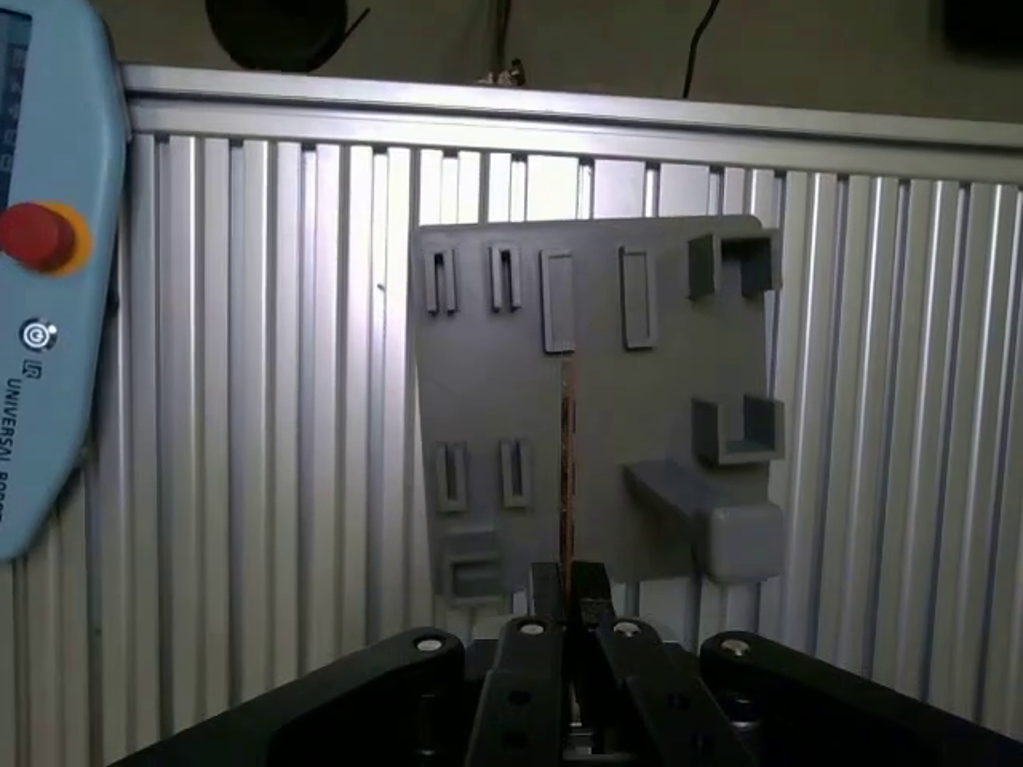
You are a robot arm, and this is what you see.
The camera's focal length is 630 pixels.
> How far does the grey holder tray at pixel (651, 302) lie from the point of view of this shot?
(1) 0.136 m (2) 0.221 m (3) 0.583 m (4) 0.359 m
(4) 0.359 m
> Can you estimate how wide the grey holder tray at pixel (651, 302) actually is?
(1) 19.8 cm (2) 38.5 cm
(1) 19.8 cm
